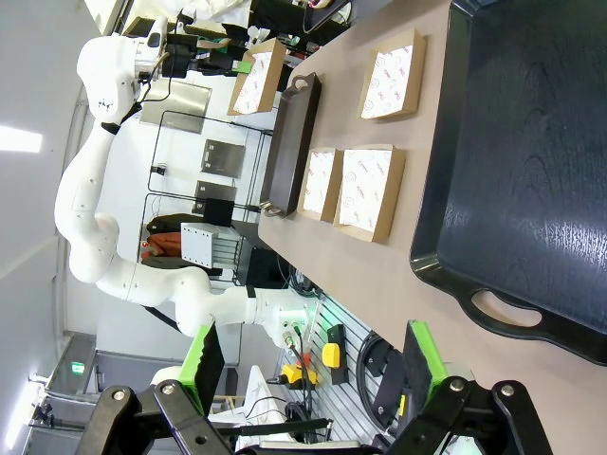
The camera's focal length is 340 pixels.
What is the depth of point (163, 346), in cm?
425.1
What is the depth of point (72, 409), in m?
2.538
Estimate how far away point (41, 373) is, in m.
2.809
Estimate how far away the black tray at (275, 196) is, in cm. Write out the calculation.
Actual span: about 40.4 cm
Edges: (276, 213), (304, 76)
Apparent span = sqrt((304 - 276)^2 + (213 - 76)^2) = 140 px
Distance from the camera = focal length * actual span / apparent span = 340 * 40.4 / 140 = 98.1 cm
